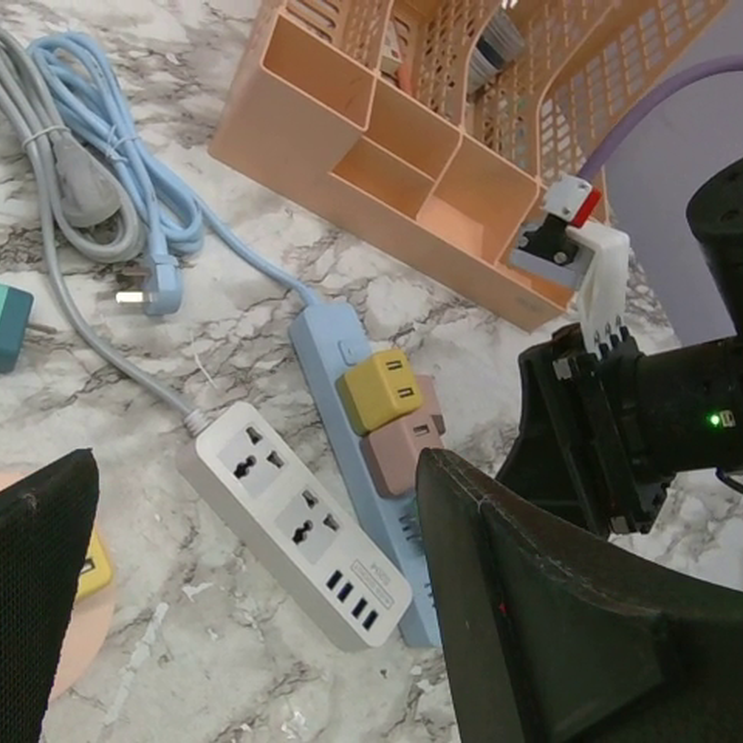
**Because of the white power strip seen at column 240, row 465, which side of the frame is the safe lane, left or right?**
right

**If the hand sits mid-frame, which side of it, right or left, has more room to spare because of the white power strip?**
right

